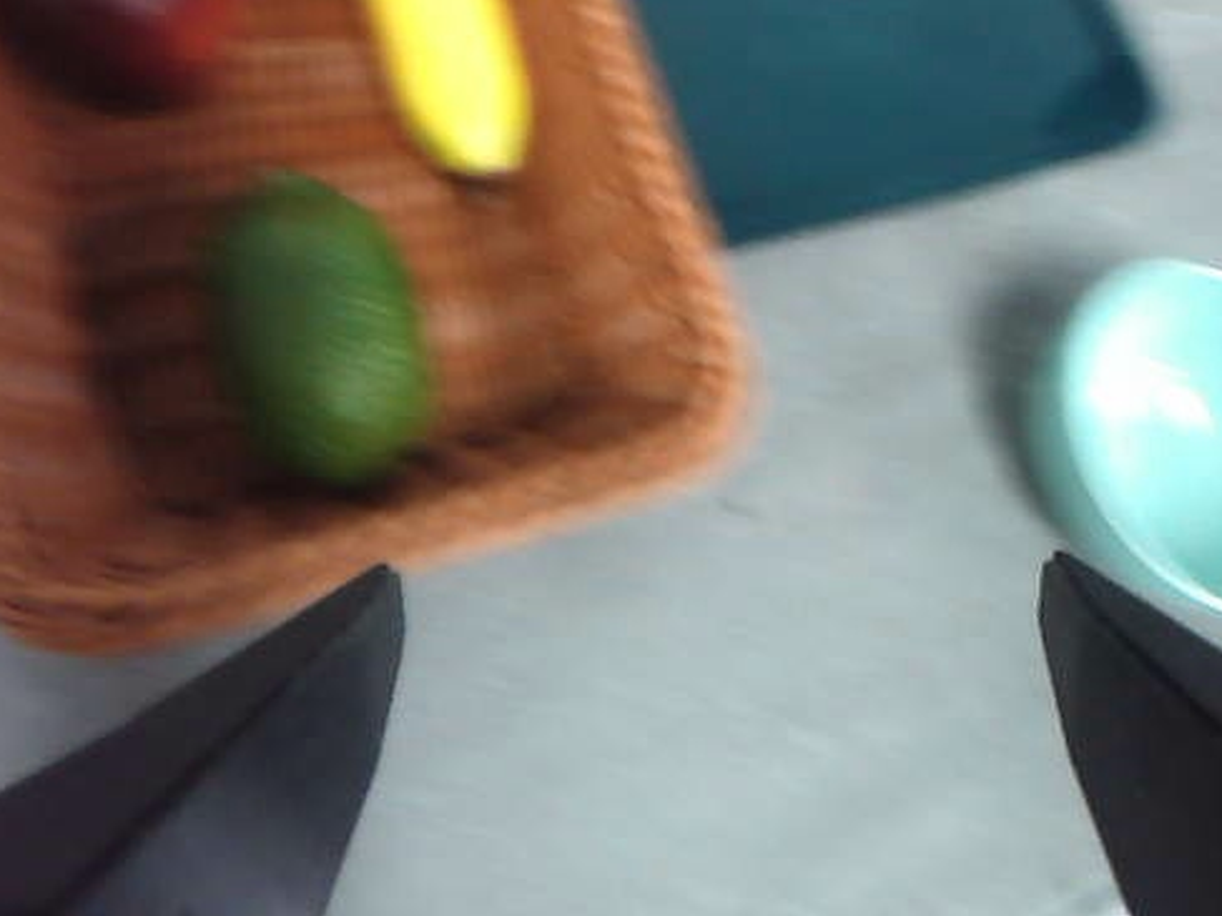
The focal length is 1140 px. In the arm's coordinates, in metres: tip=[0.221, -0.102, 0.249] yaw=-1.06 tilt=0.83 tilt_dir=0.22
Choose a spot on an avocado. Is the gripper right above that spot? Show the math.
Avocado: at (319, 330)
Spot straight below the gripper: (492, 744)
Gap right in the image ≈ -0.058 m
Gap up in the image ≈ 0.093 m
Image right, in the arm's axes = (cos(yaw), sin(yaw)) = (cos(-1.06), sin(-1.06)) = (0.489, -0.872)
Image up, in the arm's axes = (-sin(yaw), cos(yaw)) = (0.872, 0.489)
Move = gap right × image right + gap up × image up = -0.058 × (0.489, -0.872) + 0.093 × (0.872, 0.489) = (0.053, 0.096) m
New position = tip + move = (0.221, -0.102) + (0.053, 0.096) = (0.274, -0.006) m
Length of the move = √(0.053² + 0.096²) = 0.110 m
Lined up (within 0.02 m)? 0.110 ≥ 0.02, so no
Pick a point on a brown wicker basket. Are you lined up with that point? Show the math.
Brown wicker basket: at (636, 345)
Spot straight below the gripper: (492, 744)
Gap right in the image ≈ 0.029 m
Gap up in the image ≈ 0.111 m
Image right, in the arm's axes = (cos(yaw), sin(yaw)) = (cos(-1.06), sin(-1.06)) = (0.489, -0.872)
Image up, in the arm's axes = (-sin(yaw), cos(yaw)) = (0.872, 0.489)
Move = gap right × image right + gap up × image up = 0.029 × (0.489, -0.872) + 0.111 × (0.872, 0.489) = (0.111, 0.029) m
New position = tip + move = (0.221, -0.102) + (0.111, 0.029) = (0.332, -0.073) m
Length of the move = √(0.111² + 0.029²) = 0.115 m
Lined up (within 0.02 m)? 0.115 ≥ 0.02, so no
